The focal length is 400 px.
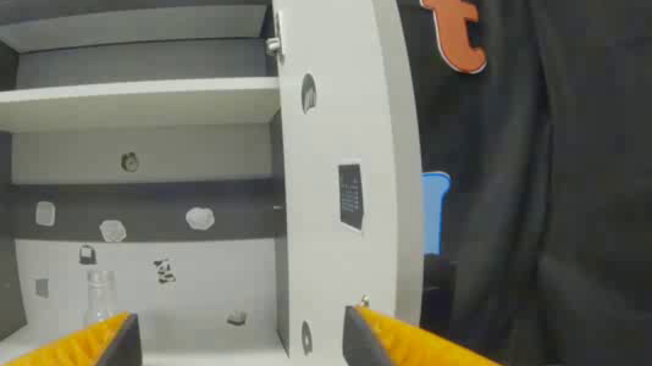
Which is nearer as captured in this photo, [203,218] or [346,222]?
[346,222]

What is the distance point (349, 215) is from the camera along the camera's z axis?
25.7cm

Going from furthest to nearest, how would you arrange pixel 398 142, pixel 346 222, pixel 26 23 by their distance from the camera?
pixel 26 23, pixel 346 222, pixel 398 142

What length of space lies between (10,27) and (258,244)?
640mm

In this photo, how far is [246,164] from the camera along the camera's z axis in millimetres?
746

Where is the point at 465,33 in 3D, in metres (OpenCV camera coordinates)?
(0.372, -0.409, 0.884)

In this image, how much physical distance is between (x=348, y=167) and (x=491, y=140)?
0.83 meters

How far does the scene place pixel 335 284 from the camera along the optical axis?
0.29m

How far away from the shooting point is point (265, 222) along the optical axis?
77.3cm

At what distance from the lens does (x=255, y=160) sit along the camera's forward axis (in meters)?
0.75

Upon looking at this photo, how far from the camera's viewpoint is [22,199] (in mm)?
541

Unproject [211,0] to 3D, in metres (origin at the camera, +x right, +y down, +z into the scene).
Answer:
(-0.145, -0.282, 0.461)

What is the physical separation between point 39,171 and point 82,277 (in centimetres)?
24.0

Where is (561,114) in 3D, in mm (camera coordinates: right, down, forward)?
(651, -188, 917)

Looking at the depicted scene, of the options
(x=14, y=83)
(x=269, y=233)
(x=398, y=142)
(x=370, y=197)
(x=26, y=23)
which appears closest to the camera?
(x=398, y=142)

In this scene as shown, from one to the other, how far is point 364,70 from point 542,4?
3.274ft

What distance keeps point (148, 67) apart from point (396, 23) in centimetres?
59.2

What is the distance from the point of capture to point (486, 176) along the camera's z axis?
97.6 centimetres

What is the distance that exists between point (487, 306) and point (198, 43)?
112.0 centimetres

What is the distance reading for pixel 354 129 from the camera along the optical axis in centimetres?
23.8

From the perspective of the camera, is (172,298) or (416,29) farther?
(416,29)

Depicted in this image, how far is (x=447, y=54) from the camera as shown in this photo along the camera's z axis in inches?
34.52

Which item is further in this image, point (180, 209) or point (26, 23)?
point (180, 209)
